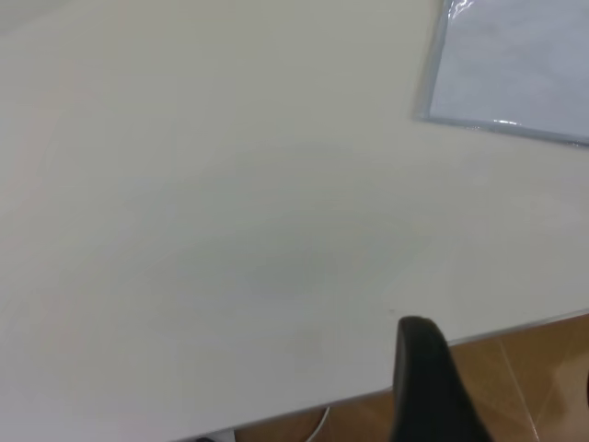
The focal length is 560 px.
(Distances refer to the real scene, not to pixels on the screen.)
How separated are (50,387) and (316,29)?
427 millimetres

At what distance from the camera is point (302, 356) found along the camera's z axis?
46.5cm

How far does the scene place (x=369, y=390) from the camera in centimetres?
45.1

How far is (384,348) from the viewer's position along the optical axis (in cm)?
46.4

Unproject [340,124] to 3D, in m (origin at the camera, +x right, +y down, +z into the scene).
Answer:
(0.038, -0.101, 0.551)

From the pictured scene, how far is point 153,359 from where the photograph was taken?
471mm

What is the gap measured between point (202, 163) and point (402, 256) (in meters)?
0.210

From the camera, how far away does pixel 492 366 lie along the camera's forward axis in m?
1.193

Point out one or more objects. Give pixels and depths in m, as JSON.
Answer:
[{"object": "bag", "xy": [516, 64], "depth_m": 0.548}]

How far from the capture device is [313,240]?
506mm

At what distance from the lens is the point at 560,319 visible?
0.470 meters

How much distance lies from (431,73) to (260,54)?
17.6cm

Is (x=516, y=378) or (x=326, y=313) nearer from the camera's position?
(x=326, y=313)

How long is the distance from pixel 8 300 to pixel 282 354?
247mm

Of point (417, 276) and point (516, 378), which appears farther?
point (516, 378)

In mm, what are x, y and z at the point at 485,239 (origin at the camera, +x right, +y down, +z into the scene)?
(161, 11, 495)

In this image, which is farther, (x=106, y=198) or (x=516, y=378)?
(x=516, y=378)

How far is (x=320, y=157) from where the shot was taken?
538 millimetres
